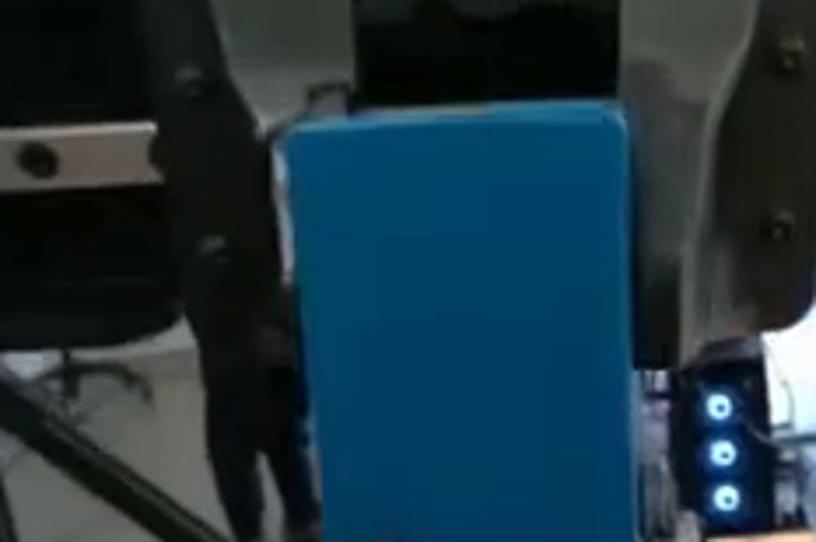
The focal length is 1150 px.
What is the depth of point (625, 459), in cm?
10.7
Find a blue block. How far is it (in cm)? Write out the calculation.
Position in the image: (464, 204)
Opposite edges: (318, 432), (633, 415)
Size in pixels = sqrt((633 - 318)**2 + (432 - 415)**2) = 315 px
True size ~ 2.9 cm
Distance = focal length * true size / size in pixels = 1150 * 2.9 / 315 = 10.6 cm
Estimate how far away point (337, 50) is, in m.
0.16
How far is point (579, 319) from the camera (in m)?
0.10
